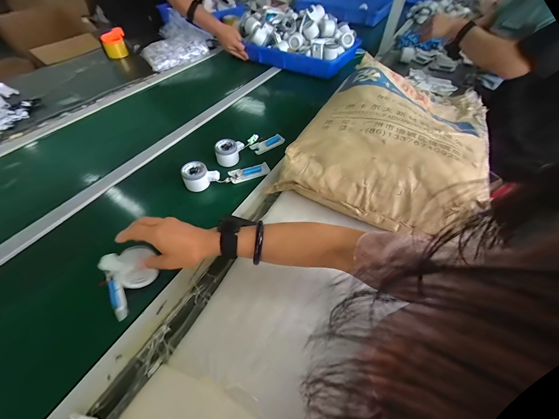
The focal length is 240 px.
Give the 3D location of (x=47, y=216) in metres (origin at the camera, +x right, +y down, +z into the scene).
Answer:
(-0.605, 0.019, 0.627)

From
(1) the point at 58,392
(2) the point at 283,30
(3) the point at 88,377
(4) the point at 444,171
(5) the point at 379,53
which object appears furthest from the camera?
(5) the point at 379,53

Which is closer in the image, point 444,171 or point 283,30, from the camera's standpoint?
point 444,171

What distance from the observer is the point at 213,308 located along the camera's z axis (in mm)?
416

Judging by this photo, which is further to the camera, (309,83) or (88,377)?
(309,83)

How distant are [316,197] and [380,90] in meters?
0.362

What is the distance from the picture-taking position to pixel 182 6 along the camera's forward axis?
0.949m

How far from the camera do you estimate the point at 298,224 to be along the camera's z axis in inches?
15.14

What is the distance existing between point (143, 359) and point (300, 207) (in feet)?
1.271

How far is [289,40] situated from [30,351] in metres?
1.235

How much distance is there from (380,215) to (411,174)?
0.098m

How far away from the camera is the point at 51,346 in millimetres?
554

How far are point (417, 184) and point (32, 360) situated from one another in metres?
0.882

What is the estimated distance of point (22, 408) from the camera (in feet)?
1.523

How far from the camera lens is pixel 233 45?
101.3 cm

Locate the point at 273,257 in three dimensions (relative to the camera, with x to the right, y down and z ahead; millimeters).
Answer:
(-9, 79, 394)

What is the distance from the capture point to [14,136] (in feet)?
2.288

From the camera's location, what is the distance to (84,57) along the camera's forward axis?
3.321 feet

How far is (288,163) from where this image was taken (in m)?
0.536

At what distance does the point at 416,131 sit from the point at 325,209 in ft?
0.866

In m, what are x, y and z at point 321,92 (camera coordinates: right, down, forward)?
(0.180, -0.505, 1.032)

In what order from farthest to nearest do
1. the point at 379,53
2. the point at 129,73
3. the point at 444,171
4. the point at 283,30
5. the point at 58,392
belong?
the point at 379,53
the point at 129,73
the point at 283,30
the point at 58,392
the point at 444,171

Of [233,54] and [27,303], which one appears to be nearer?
[27,303]
